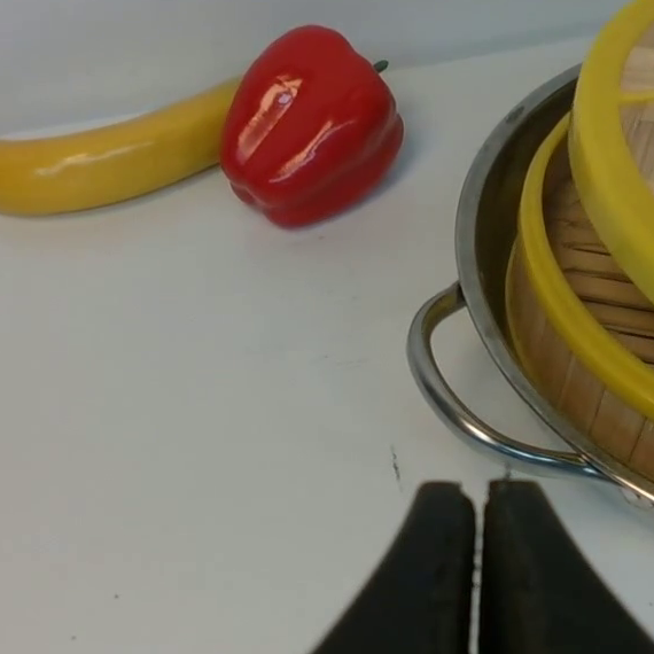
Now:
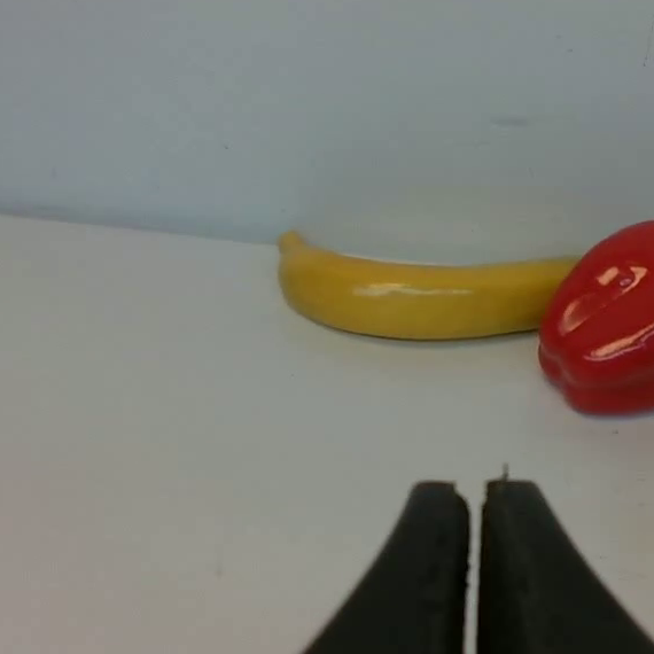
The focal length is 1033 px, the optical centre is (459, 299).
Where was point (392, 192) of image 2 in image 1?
[44, 57]
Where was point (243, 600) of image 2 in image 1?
[5, 500]
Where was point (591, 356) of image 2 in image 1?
[275, 177]
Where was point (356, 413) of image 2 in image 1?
[70, 293]
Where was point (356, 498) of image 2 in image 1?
[90, 374]
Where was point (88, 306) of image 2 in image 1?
out of view
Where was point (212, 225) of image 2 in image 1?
out of view
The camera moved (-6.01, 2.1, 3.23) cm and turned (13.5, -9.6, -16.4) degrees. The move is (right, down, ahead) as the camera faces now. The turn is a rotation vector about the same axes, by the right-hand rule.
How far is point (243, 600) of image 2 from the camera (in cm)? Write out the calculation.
Match in image 1: (5, 500)
Lens distortion: small
Corrected for the turn = (5, 500) rotated by (-13.5, 9.6, 16.4) degrees = (106, 628)
Shift in x = 106 - 243 = -137 px
Pixels from centre = 106 - 459 = -353 px
Depth = (focal length × move right - pixels from centre × move ahead) / shift = (1033 × (-6.01) - (-353) × 3.23) / (-137) = (-6208.33 - (-1140.19)) / (-137) = -5068.14 / (-137) = 37.0 cm
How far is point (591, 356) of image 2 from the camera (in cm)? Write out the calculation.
Match in image 1: (275, 177)
Lens distortion: small
Corrected for the turn = (275, 177) rotated by (-13.5, 9.6, 16.4) degrees = (455, 397)
Shift in x = 455 - 591 = -136 px
Pixels from centre = 455 - 459 = -4 px
Depth = (focal length × move right - pixels from centre × move ahead) / shift = (1033 × (-6.01) - (-4) × 3.23) / (-136) = (-6208.33 - (-12.92)) / (-136) = -6195.41 / (-136) = 45.6 cm
